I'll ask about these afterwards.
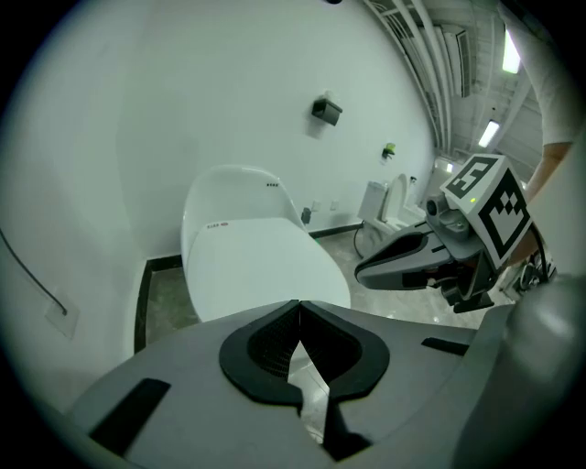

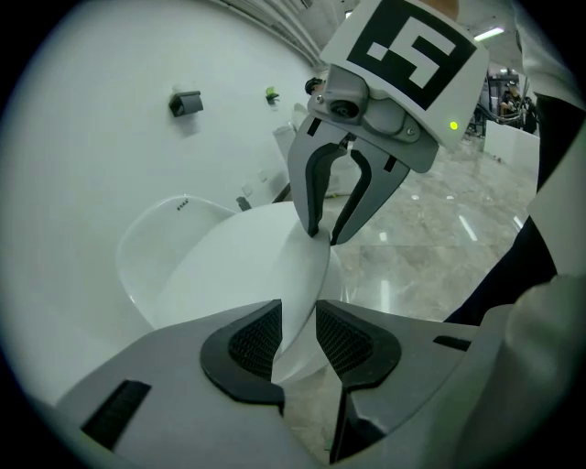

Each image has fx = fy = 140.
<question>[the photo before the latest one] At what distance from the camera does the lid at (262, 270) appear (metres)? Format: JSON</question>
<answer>{"result_m": 0.298}</answer>
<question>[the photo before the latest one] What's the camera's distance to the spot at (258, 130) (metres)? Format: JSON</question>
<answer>{"result_m": 0.631}</answer>
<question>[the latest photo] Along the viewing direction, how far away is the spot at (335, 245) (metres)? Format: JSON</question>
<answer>{"result_m": 0.778}</answer>
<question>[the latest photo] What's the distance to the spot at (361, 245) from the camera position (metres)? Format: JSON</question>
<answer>{"result_m": 0.720}</answer>
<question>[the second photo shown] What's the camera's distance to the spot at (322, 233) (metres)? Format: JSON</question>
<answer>{"result_m": 0.143}</answer>
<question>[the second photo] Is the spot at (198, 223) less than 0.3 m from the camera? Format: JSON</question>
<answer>{"result": false}</answer>
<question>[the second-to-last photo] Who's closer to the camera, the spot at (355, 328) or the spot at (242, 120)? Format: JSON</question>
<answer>{"result": "spot at (355, 328)"}</answer>
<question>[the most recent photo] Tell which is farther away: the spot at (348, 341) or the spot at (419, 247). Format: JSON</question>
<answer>{"result": "spot at (419, 247)"}</answer>
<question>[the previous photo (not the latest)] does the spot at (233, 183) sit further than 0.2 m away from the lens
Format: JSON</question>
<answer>{"result": true}</answer>
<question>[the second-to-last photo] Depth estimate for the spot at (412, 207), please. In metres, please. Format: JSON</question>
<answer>{"result_m": 2.114}</answer>
